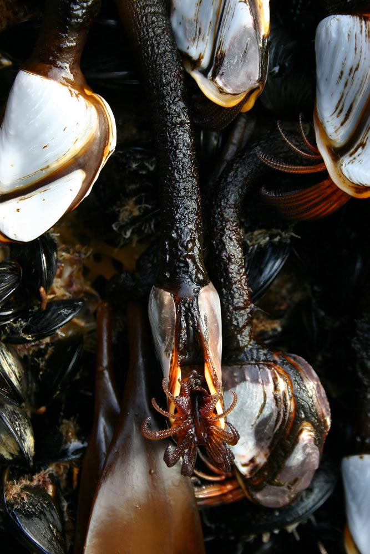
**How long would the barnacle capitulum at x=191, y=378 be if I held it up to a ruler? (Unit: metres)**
I'd put the barnacle capitulum at x=191, y=378 at 0.032 m.

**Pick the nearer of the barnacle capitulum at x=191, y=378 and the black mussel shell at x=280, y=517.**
Going with the barnacle capitulum.

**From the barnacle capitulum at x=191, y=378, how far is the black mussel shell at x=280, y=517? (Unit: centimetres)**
Estimated: 4.5 cm.

